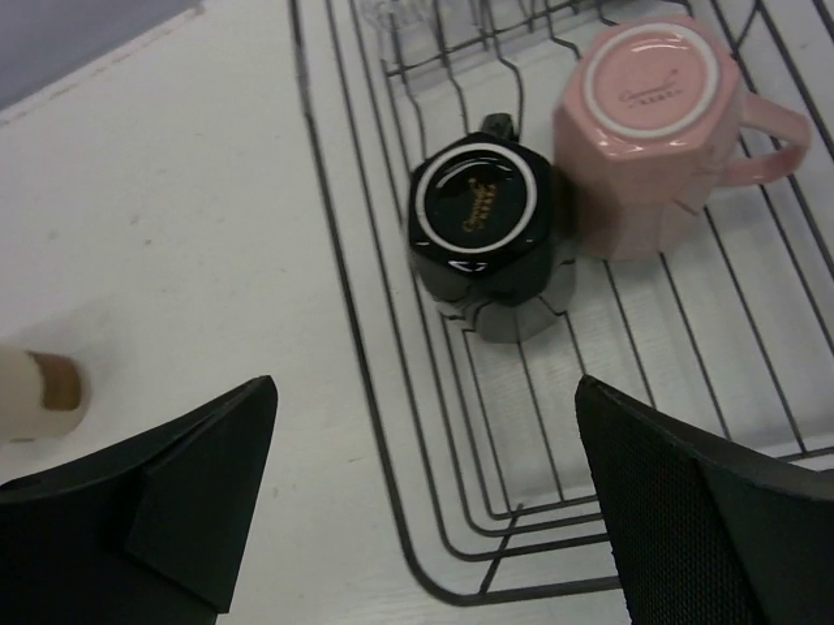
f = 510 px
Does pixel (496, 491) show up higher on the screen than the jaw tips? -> No
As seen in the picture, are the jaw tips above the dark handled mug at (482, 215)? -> No
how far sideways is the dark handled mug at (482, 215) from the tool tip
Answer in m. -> Right: 0.023 meters
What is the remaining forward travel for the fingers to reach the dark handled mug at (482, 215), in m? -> Approximately 0.076 meters
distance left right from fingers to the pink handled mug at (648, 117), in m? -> Right: 0.083 meters
